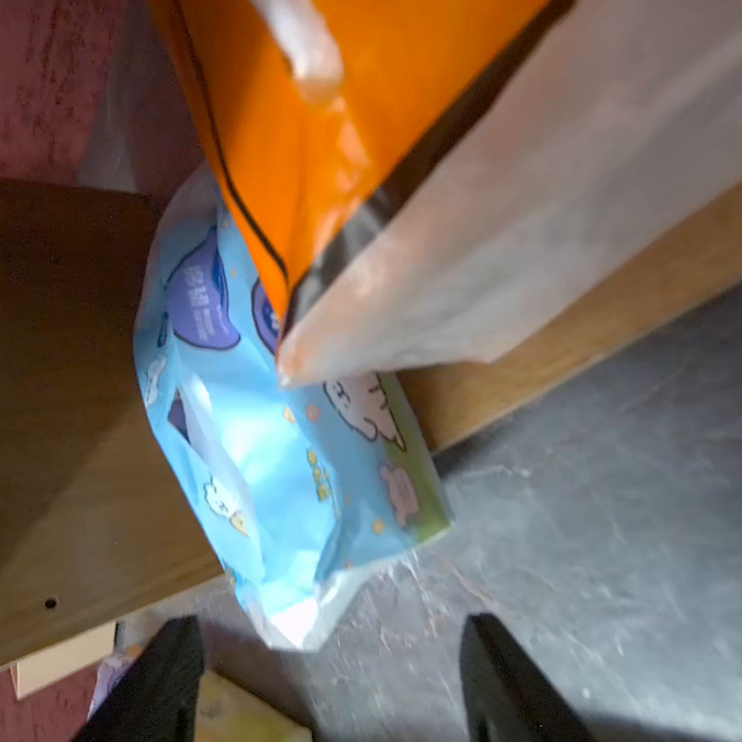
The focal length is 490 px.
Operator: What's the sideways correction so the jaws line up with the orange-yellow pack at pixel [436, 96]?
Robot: right: 0.013 meters
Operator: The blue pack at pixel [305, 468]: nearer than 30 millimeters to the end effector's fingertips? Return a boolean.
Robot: false
